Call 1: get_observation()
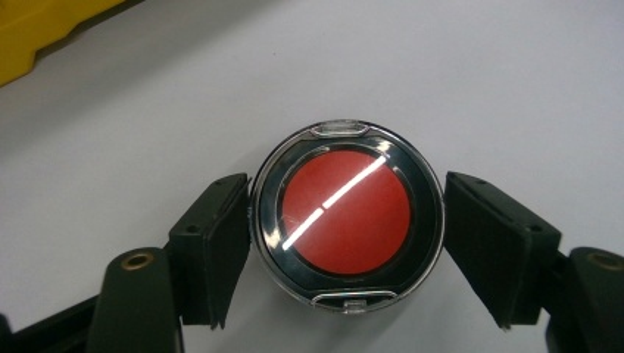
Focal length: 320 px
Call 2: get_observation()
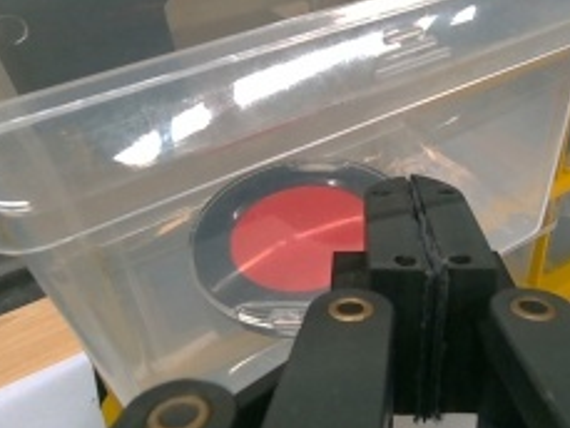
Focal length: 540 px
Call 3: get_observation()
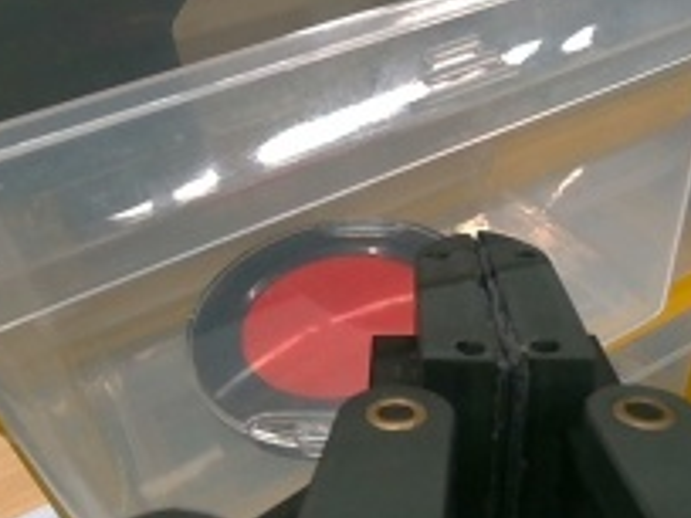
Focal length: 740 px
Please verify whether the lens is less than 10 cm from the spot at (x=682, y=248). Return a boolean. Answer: False
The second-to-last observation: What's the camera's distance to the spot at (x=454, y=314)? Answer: Around 8.1 cm.
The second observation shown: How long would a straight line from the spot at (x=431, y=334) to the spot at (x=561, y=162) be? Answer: Around 26.0 cm.
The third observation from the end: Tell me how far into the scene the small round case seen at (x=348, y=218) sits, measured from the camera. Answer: Around 8.5 cm.
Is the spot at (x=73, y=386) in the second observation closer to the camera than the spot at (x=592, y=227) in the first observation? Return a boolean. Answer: False
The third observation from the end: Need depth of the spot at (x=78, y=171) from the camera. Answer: Around 13.7 cm.
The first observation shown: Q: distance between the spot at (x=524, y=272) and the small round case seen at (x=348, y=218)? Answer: Around 4.0 cm.
